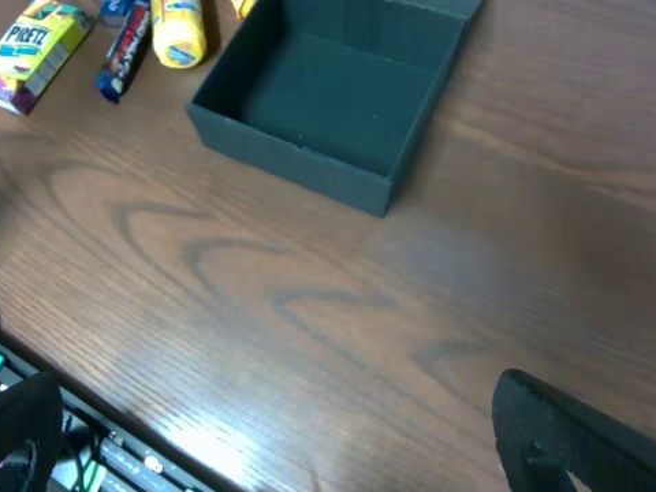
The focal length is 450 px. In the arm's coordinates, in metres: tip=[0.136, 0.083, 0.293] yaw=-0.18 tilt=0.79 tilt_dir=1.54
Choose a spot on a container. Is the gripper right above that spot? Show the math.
Container: pixel (312, 104)
Going straight down, the gripper lands at: (323, 407)
Offset right in the picture ≈ -0.002 m
Offset up in the picture ≈ 0.307 m
Picture right, in the arm's axes = (cos(yaw), sin(yaw)) = (cos(-0.18), sin(-0.18)) = (0.984, -0.179)
Picture up, in the arm's axes = (-sin(yaw), cos(yaw)) = (0.179, 0.984)
Move = offset right × picture right + offset up × picture up = -0.002 × (0.984, -0.179) + 0.307 × (0.179, 0.984) = (0.053, 0.302) m
Target = tip + move = (0.136, 0.083) + (0.053, 0.302) = (0.189, 0.385) m
Length of the move = √(0.053² + 0.302²) = 0.307 m
Lined up (within 0.02 m)? 0.307 ≥ 0.02, so no
